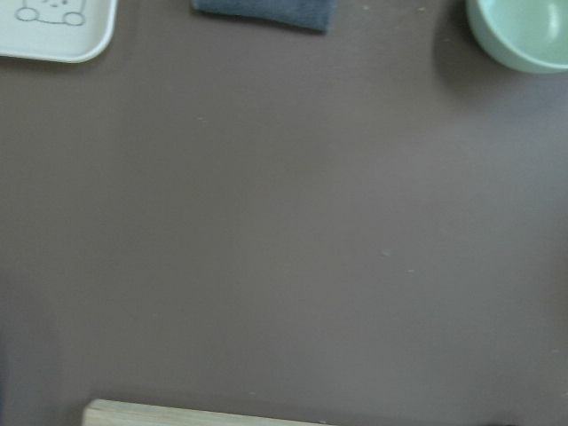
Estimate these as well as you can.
What's the distance from my viewpoint to point (x=240, y=378)?
Answer: 34.7cm from the camera.
What's the distance from my viewpoint to point (x=98, y=208)?
Answer: 35.2cm from the camera.
What's the distance from my viewpoint to point (x=404, y=95)?
Answer: 35.8cm from the camera.
What's the distance from my viewpoint to point (x=413, y=311)?
Answer: 35.1cm from the camera.
What's the distance from my viewpoint to point (x=342, y=110)?
Answer: 35.7cm from the camera.
What's the distance from my viewpoint to point (x=126, y=110)?
Answer: 35.5cm from the camera.
